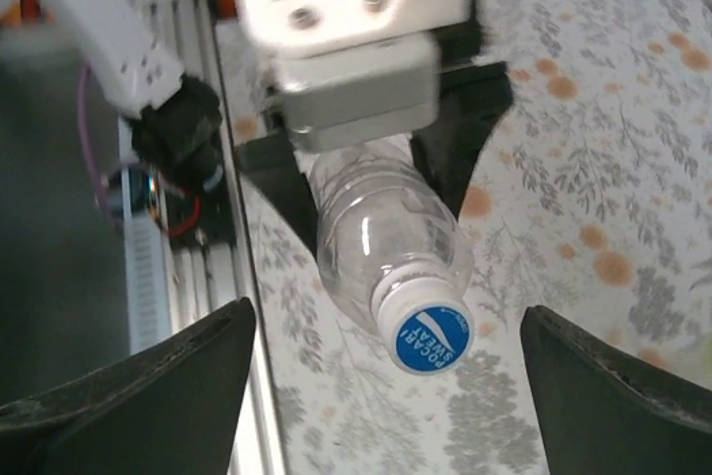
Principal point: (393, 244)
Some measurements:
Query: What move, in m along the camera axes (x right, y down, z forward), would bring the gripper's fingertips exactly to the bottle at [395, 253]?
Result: [0.003, -0.016, 0.047]
